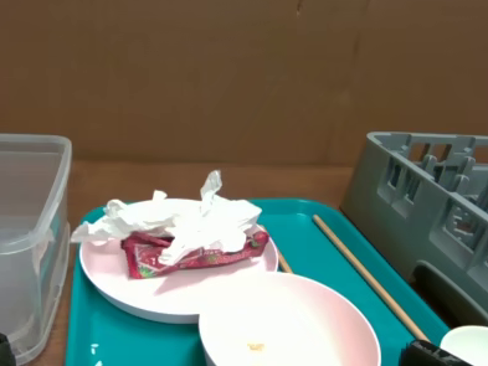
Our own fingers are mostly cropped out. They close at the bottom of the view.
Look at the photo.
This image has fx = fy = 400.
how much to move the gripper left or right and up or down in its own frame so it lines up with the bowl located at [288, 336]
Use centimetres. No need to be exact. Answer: Aligning the claw with the bowl located at [288, 336] in the tool frame takes 6 centimetres to the right and 15 centimetres down.
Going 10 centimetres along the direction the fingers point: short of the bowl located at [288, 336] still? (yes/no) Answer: yes
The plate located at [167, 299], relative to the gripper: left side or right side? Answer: Left, that's it.
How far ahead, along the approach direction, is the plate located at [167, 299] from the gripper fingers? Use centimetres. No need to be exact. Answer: 21 centimetres ahead.
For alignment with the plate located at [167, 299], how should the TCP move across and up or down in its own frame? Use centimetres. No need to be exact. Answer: To center the plate located at [167, 299] on the tool axis, the gripper moves 4 centimetres to the left and 15 centimetres down.
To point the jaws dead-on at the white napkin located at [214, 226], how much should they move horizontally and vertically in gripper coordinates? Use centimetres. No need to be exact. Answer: The gripper should go 1 centimetre to the right and 11 centimetres down.
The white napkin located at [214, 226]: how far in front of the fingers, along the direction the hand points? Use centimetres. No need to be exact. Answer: 27 centimetres or so.
